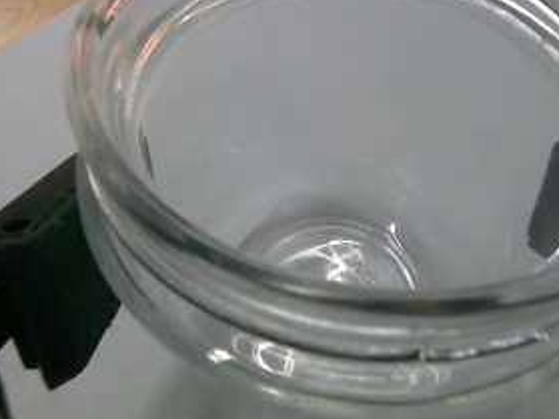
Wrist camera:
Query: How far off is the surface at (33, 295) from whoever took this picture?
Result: 72mm
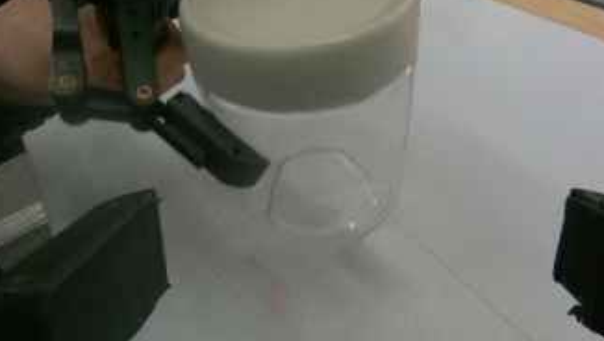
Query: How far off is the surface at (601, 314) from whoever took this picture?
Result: 73mm
